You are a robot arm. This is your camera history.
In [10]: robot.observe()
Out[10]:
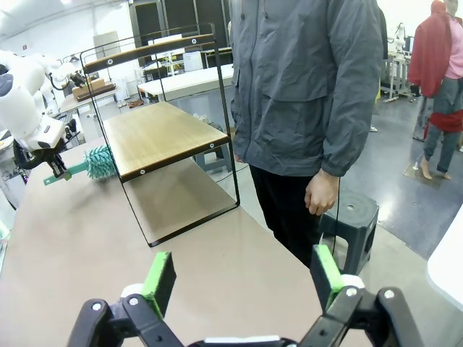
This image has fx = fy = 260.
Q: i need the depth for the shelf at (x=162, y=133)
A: 0.514 meters.
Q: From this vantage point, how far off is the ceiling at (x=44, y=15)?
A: 3.624 meters.
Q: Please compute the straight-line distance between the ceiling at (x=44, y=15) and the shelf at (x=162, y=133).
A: 5.966 meters.
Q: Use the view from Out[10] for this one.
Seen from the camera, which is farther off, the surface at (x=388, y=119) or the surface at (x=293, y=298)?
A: The surface at (x=388, y=119).
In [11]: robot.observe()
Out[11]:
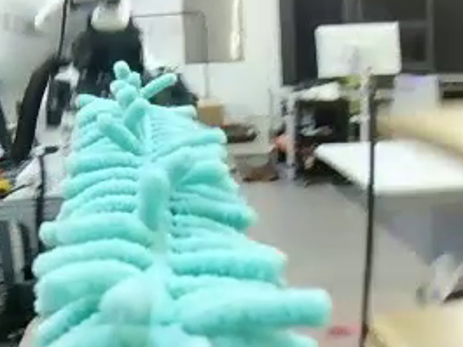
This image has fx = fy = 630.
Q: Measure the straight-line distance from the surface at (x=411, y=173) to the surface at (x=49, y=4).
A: 1.371 meters.
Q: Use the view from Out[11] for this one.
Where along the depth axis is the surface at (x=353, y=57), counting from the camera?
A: 5.118 meters.
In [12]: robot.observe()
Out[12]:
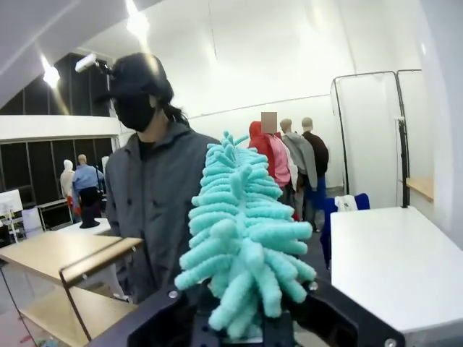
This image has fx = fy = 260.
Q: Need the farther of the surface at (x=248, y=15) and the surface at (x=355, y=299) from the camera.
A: The surface at (x=248, y=15).
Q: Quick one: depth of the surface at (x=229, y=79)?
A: 5.357 meters.
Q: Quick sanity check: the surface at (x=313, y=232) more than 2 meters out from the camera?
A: Yes.
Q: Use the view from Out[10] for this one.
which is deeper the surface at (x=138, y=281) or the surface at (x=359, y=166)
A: The surface at (x=359, y=166).
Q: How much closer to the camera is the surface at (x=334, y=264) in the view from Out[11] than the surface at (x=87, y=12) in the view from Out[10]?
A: 0.849 meters.
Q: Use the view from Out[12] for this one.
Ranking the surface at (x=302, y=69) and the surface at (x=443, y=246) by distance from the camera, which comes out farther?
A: The surface at (x=302, y=69).
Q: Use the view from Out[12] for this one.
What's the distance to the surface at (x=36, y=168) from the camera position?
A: 4.917 meters.
